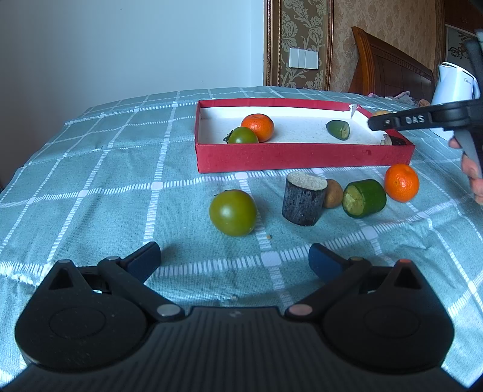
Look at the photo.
Turning the picture a quarter turn counterclockwise, is the orange located at column 401, row 181 then above or below the green tomato located at column 232, row 208?
Answer:
above
Along the image's horizontal, which way should someone push the orange located at column 401, row 181 to move it toward the dark cylinder located at column 302, row 207, right or left?
Answer:
left
